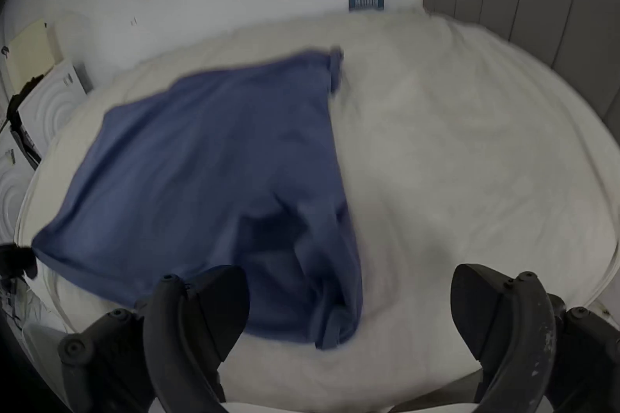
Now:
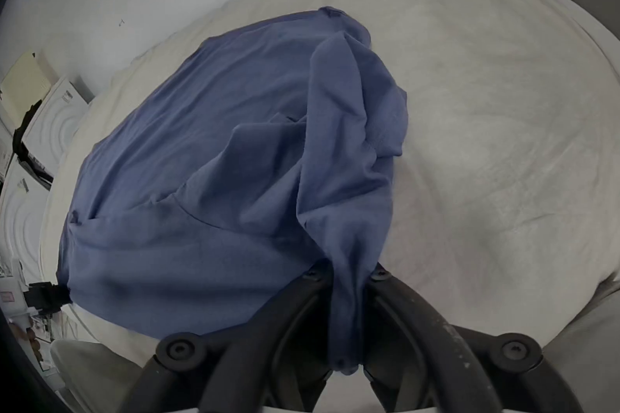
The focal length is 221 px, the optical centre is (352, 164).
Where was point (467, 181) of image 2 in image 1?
[425, 234]
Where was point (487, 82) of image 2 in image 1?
[455, 153]
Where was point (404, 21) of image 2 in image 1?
[394, 89]
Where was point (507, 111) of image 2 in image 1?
[467, 179]
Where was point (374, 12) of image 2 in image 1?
[370, 76]
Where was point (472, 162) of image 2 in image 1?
[431, 219]
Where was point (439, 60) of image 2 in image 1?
[418, 131]
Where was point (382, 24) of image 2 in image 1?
[375, 90]
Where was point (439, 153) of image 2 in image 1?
[406, 211]
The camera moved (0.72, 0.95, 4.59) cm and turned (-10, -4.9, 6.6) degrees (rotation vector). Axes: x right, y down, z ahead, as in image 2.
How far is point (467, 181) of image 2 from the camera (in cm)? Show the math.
Same point in image 1: (425, 234)
Lens distortion: too large to triangulate
Depth by eye ≈ 13.7 cm
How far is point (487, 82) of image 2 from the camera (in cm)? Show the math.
Same point in image 1: (455, 153)
Lens distortion: too large to triangulate
Depth by eye ≈ 17.5 cm
